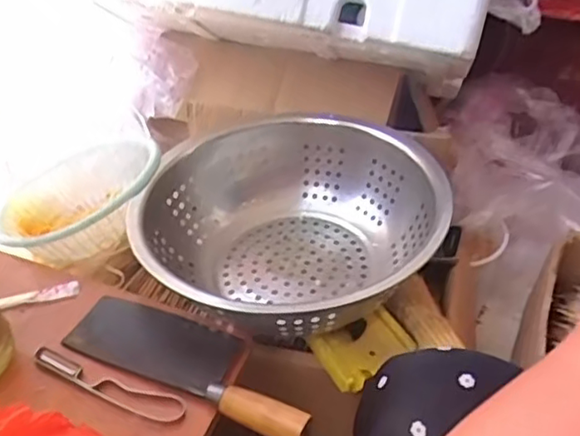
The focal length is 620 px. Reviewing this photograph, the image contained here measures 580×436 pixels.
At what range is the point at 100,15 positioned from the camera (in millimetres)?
898

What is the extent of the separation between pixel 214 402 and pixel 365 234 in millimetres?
336

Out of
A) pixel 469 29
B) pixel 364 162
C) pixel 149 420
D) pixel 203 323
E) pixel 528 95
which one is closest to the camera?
pixel 149 420

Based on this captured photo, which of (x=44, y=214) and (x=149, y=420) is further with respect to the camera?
(x=44, y=214)

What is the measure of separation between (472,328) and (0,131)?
0.783 metres

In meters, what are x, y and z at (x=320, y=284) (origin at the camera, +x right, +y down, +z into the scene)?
(0.038, 0.083, 0.767)

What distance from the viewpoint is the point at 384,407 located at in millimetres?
382

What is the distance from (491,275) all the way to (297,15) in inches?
24.14

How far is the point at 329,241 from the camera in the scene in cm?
82.6

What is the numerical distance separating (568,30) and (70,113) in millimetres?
957

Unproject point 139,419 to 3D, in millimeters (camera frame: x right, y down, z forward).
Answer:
(-138, 184, 567)

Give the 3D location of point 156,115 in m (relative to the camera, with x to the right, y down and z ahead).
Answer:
(-0.200, -0.154, 0.930)

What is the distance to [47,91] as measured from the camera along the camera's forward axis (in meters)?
0.890

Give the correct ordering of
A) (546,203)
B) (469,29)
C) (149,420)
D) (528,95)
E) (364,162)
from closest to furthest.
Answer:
(149,420)
(469,29)
(364,162)
(546,203)
(528,95)

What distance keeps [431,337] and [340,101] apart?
1.548 ft

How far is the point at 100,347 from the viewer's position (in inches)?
25.07

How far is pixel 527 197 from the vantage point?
38.71 inches

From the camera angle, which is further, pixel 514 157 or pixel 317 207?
pixel 514 157

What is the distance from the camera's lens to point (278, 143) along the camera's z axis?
0.859 metres

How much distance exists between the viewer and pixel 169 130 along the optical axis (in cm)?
94.7

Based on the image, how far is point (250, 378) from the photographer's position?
0.719 m

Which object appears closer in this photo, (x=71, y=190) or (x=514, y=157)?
(x=71, y=190)

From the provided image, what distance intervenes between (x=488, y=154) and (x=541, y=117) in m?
0.277
